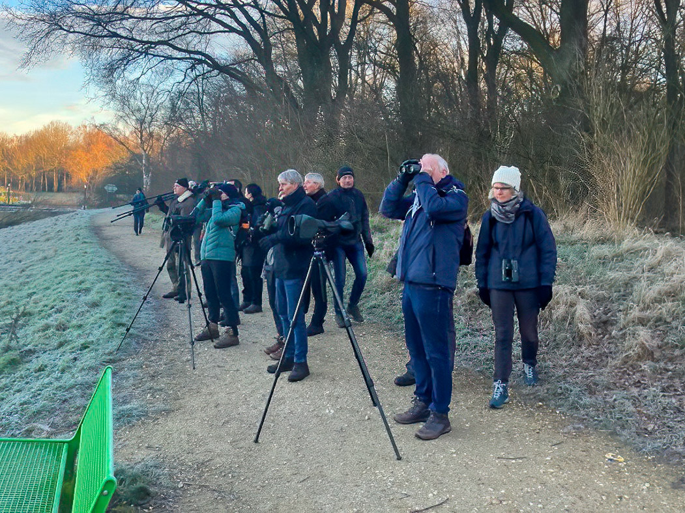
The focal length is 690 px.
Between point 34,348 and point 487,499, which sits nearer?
point 487,499

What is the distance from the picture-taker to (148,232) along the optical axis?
83.1 feet

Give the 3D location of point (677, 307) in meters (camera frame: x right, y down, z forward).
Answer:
(2.97, 0.46, 6.33)

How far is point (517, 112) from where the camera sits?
12.8 metres

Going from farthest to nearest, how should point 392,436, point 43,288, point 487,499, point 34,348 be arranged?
point 43,288 → point 34,348 → point 392,436 → point 487,499

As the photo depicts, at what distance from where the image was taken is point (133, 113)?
140 ft

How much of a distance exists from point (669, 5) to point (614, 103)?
2.67m

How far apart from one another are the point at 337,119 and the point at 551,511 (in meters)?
13.9

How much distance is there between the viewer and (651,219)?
1054 cm

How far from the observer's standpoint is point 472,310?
814cm

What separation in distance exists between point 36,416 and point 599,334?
5257 mm

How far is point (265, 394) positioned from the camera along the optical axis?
6133mm

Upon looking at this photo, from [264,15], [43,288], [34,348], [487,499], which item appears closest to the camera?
[487,499]

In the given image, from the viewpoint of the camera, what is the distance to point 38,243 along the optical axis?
24.4 metres

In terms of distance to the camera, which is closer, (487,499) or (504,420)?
(487,499)

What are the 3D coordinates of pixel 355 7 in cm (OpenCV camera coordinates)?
(40, -775, 2149)

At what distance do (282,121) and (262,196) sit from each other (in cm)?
1220

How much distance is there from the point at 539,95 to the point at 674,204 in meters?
3.10

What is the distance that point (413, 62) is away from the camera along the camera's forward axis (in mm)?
16685

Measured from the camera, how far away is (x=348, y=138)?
16055 millimetres

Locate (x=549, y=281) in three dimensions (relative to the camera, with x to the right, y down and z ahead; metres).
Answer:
(1.58, 0.19, 5.39)

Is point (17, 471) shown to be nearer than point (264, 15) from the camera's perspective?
Yes

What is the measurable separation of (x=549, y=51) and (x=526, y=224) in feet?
28.6
